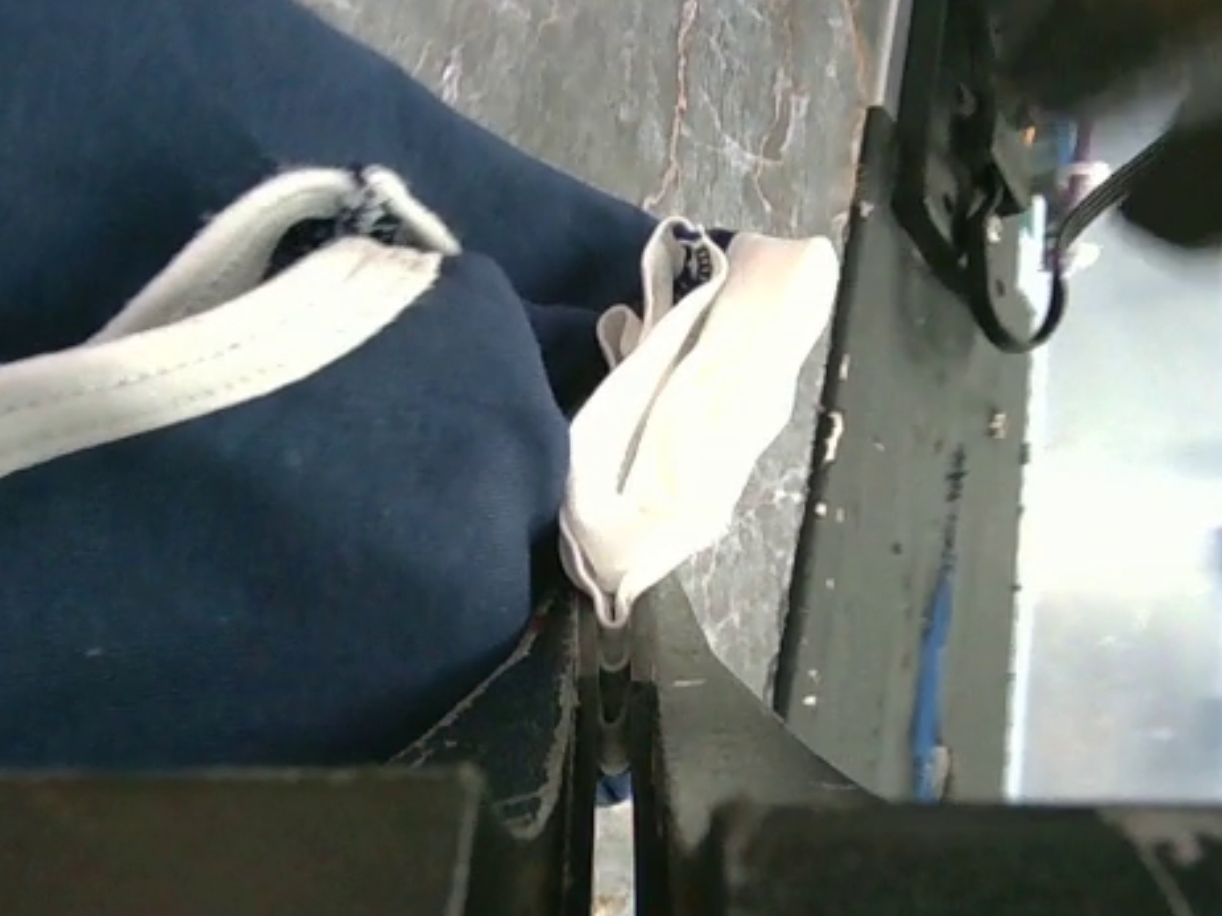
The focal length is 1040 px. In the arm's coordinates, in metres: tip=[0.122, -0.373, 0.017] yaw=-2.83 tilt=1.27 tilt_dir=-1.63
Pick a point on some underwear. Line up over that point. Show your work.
Underwear: at (88, 225)
Where the gripper would land: (582, 596)
Error right in the image ≈ -0.076 m
Error up in the image ≈ 0.033 m
Image right, in the arm's axes = (cos(yaw), sin(yaw)) = (cos(-2.83), sin(-2.83)) = (-0.952, -0.307)
Image up, in the arm's axes = (-sin(yaw), cos(yaw)) = (0.307, -0.952)
Move = error right × image right + error up × image up = -0.076 × (-0.952, -0.307) + 0.033 × (0.307, -0.952) = (0.082, -0.008) m
New position = tip + move = (0.122, -0.373) + (0.082, -0.008) = (0.204, -0.381) m
Length of the move = √(0.082² + (-0.008)²) = 0.082 m
Lined up before the move (within 0.02 m)? 0.082 ≥ 0.02, so no
